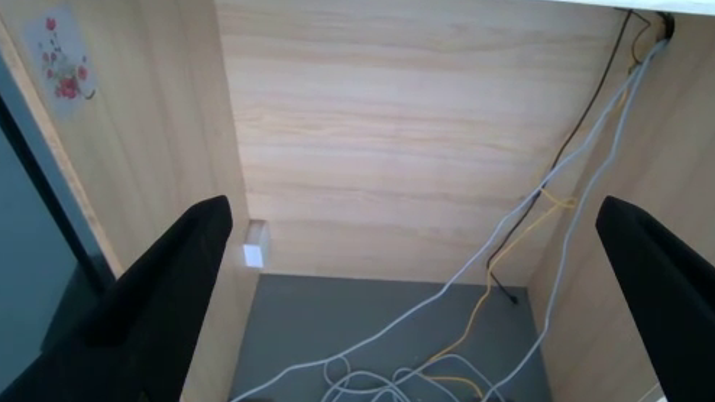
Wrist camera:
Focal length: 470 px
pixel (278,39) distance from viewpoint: 83.6 cm.
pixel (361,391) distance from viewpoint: 103.9 cm.
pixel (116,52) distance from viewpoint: 52.3 cm.
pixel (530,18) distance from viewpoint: 80.1 cm.
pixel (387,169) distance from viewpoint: 100.8 cm.
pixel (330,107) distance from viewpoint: 91.8 cm.
